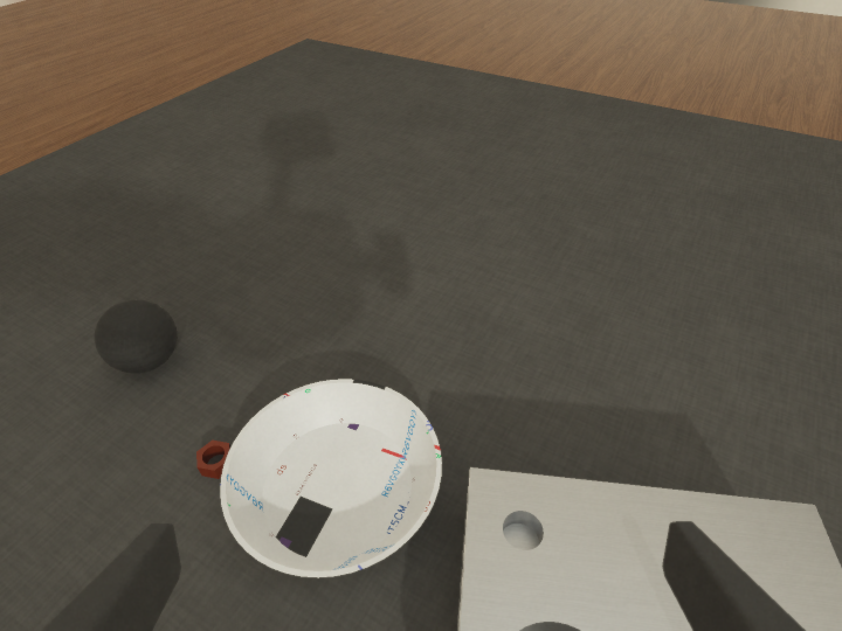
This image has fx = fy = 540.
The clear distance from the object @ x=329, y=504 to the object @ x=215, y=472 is 1.2 centimetres.
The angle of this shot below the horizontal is 44°.
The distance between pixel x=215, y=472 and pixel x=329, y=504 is 6.0 centimetres.
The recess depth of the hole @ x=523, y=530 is 1.1 centimetres.
